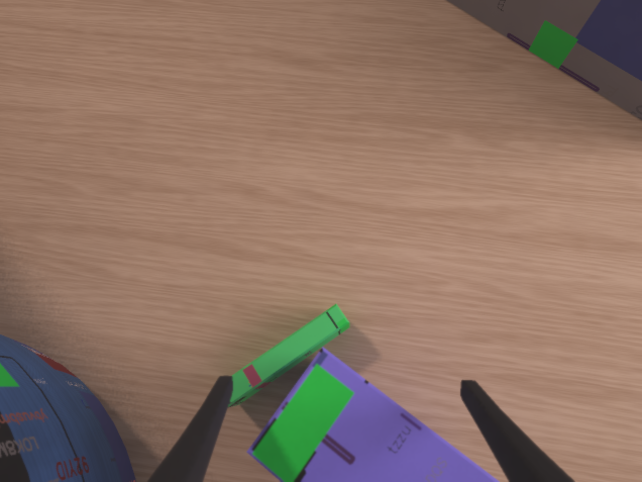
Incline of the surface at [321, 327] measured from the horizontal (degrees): 0 deg
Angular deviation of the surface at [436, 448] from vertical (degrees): 90 deg
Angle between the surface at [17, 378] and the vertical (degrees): 3 deg
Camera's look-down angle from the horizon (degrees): 73 deg
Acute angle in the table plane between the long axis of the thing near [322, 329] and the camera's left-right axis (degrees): 34 deg
